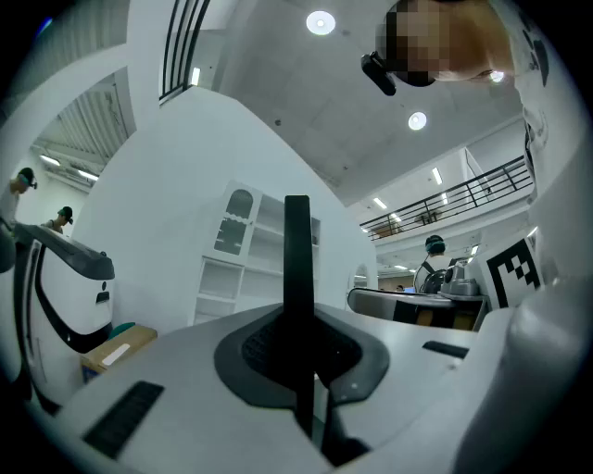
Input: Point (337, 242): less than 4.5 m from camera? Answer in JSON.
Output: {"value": true}
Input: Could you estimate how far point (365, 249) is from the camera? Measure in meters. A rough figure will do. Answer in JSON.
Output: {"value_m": 2.3}
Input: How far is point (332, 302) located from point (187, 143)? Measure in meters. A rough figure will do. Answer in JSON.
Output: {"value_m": 2.5}
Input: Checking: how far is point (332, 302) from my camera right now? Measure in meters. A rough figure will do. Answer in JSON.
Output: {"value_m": 1.6}
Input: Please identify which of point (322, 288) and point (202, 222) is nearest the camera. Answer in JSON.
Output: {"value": "point (202, 222)"}
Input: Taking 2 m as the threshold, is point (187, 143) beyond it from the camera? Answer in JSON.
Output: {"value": false}
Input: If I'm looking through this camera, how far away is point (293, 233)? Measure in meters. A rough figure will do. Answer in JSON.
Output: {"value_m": 0.1}
